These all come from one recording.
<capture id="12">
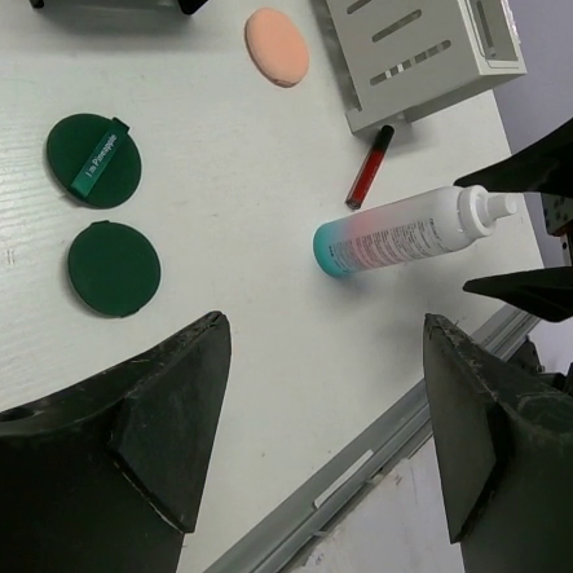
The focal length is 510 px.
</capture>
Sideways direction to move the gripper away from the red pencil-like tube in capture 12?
left
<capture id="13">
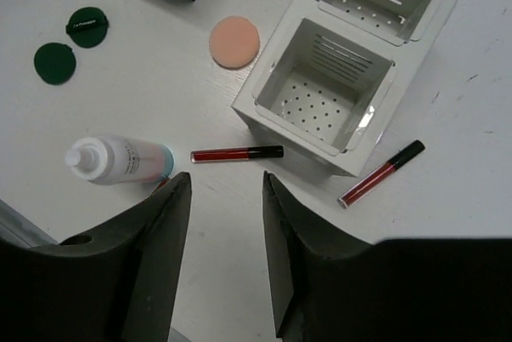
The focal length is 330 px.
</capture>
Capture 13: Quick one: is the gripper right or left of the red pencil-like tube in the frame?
left
